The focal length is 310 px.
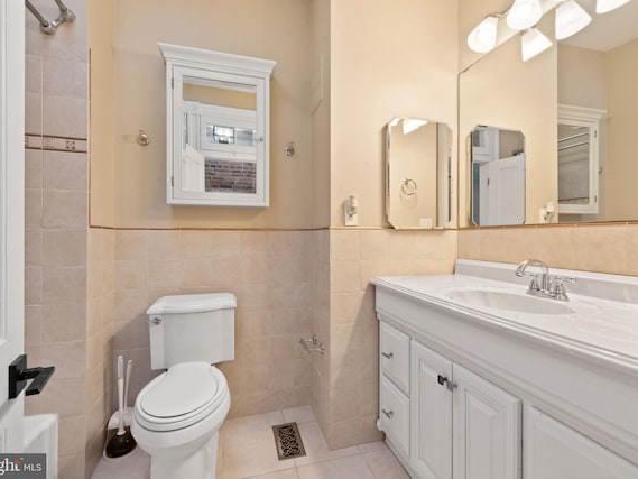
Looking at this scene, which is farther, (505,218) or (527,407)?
(505,218)

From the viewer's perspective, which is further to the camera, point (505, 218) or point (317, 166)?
point (317, 166)

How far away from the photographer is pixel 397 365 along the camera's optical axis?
1446mm

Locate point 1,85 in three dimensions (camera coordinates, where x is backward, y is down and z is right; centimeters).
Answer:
(-58, -28, -58)

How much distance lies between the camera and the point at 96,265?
1506mm

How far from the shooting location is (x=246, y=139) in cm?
188

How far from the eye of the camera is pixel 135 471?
148cm

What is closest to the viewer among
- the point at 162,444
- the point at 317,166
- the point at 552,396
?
the point at 552,396

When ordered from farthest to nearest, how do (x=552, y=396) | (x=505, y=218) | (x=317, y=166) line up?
(x=317, y=166), (x=505, y=218), (x=552, y=396)

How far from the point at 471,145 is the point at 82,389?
2.30 metres

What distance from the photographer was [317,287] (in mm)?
1838

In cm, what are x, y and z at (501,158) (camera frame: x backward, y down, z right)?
(-158, -42, 96)

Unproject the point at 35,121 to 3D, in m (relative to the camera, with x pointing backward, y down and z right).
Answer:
(-1.36, -0.51, -1.22)

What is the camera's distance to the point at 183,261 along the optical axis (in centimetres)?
183

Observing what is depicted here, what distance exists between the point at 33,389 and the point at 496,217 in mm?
1824

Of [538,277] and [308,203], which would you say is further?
[308,203]

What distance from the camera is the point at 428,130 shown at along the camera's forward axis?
1.75 m

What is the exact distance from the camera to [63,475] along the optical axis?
1381mm

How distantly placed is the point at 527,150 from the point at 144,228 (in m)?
2.05

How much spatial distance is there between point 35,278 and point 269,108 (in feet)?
4.83

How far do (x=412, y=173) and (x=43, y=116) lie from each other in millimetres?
1764

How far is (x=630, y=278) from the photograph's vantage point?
103 cm

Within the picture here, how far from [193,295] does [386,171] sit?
1.31 metres
